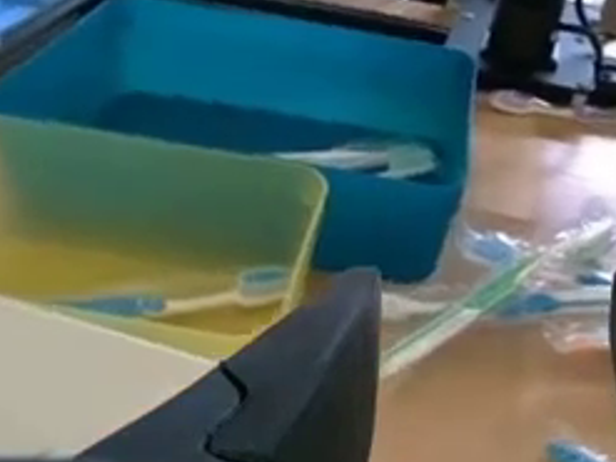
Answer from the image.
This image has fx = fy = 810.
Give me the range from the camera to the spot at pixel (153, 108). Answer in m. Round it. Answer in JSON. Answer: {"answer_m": 0.57}
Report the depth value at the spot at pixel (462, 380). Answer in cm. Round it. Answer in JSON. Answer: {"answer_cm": 38}
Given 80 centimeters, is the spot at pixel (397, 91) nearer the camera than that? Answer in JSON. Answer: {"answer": true}
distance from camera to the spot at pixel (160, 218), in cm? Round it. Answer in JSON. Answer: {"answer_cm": 43}
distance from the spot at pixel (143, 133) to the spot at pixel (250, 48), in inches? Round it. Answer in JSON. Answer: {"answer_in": 4}
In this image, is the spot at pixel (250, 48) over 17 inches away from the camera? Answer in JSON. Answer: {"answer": true}
